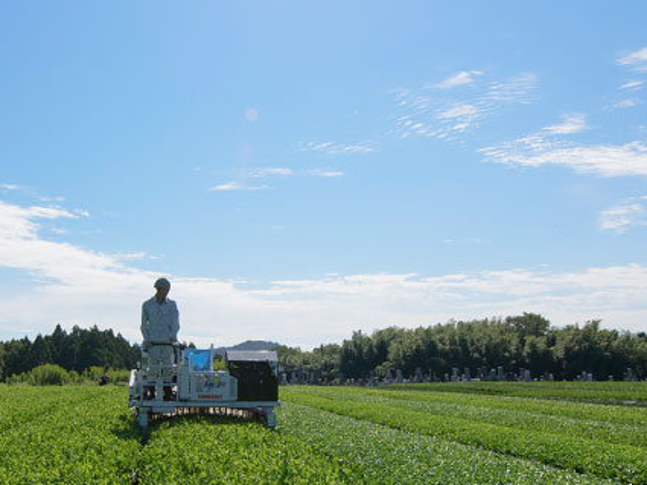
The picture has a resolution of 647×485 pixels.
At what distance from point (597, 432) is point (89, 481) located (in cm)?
1717

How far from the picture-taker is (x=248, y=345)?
592 inches

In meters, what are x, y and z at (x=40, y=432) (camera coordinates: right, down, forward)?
(-5.48, 3.69, 11.31)

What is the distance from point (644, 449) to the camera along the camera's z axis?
15433 mm

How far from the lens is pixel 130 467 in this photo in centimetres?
960

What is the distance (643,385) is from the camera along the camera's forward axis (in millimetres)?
60804

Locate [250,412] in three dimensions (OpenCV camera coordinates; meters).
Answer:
(-1.90, 4.34, 15.45)

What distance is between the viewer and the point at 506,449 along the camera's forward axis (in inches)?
598

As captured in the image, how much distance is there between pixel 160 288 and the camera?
13.3 meters

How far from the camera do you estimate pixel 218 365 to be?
1633 cm

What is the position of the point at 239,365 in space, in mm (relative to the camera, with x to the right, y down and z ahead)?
(-1996, 2909, 14310)

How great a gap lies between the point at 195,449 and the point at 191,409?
5.40 m

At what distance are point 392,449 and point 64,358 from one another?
6771 centimetres

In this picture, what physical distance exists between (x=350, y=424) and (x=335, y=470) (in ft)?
28.2

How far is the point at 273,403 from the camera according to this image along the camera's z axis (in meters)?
14.4

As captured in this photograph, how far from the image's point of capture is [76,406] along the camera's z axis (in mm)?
18410

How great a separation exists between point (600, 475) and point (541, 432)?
698 centimetres
